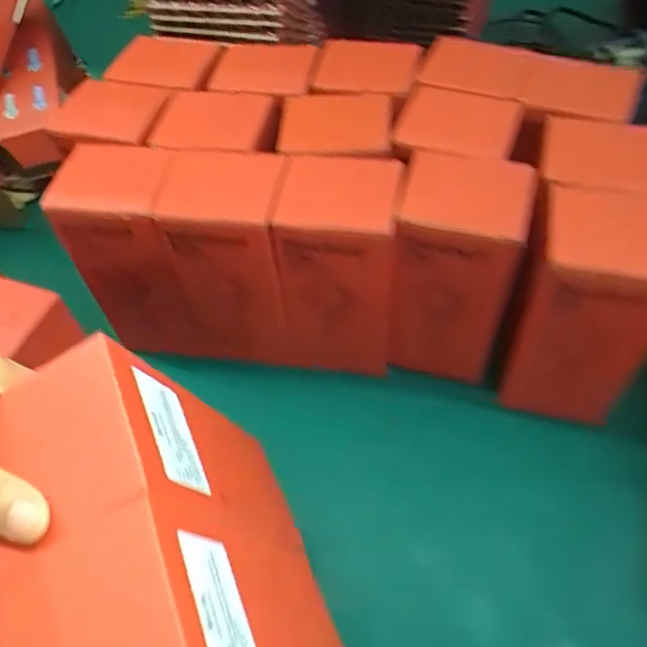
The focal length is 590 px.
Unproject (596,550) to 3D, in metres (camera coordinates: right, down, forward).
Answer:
(0.202, 0.168, 0.434)

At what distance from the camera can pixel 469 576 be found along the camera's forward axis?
1.421 feet

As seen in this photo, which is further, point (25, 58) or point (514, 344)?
point (25, 58)

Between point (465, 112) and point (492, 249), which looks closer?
point (492, 249)

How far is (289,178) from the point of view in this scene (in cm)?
46.1

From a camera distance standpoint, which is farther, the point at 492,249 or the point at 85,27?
the point at 85,27

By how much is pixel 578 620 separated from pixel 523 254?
10.18 inches

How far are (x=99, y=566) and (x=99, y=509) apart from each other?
0.82 inches

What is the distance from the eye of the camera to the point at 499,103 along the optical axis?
1.478 feet

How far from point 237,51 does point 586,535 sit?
0.52 metres

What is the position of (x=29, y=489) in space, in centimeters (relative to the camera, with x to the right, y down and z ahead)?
(-11.9, 6.7, 23.7)

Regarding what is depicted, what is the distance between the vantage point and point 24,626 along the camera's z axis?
0.735ft

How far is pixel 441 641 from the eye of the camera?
1.336ft

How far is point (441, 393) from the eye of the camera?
50.7 cm

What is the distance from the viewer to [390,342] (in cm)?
47.5

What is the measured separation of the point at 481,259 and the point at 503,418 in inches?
6.44

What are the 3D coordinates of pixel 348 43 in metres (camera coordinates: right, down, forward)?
(0.023, -0.256, 0.537)

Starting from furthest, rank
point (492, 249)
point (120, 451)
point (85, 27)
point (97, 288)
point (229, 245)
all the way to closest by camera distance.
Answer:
1. point (85, 27)
2. point (97, 288)
3. point (229, 245)
4. point (492, 249)
5. point (120, 451)

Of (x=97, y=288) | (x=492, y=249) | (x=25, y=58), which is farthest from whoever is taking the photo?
(x=25, y=58)

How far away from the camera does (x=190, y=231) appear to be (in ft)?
1.37

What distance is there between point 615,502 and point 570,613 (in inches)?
3.59

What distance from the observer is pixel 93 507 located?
232 mm

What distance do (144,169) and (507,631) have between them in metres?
0.44
